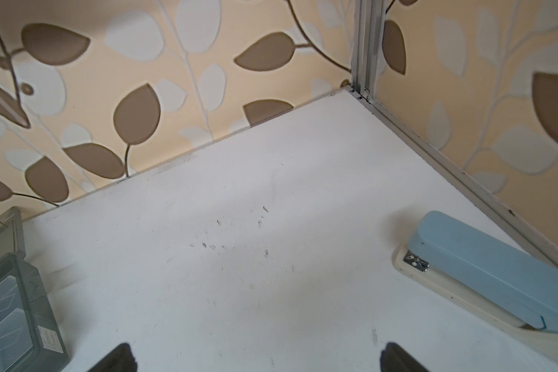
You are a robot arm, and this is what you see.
- the blue stapler near <494, 276> from gripper fingertips (cm): 20.9
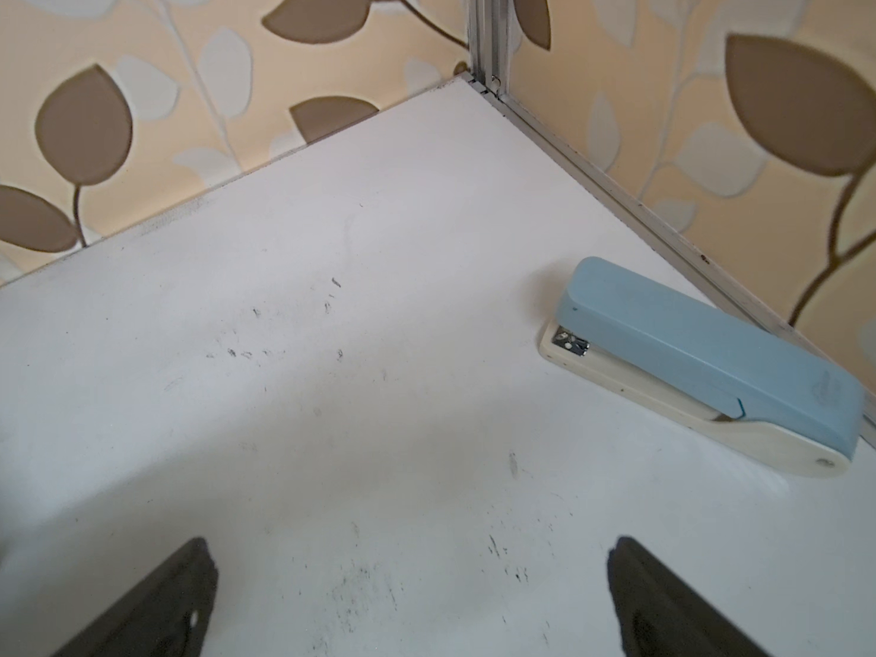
- the blue stapler near <704, 362> from gripper fingertips (cm): 18.1
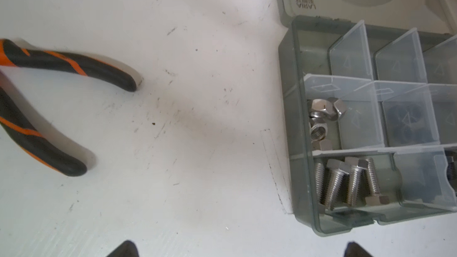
- the open organizer case near <293, 86> from gripper fingertips (cm): 16.0
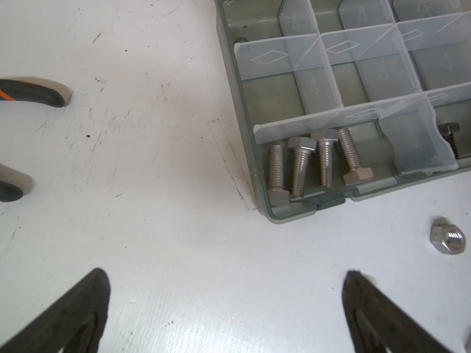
- the organizer case near <291, 212> from gripper fingertips (cm): 9.0
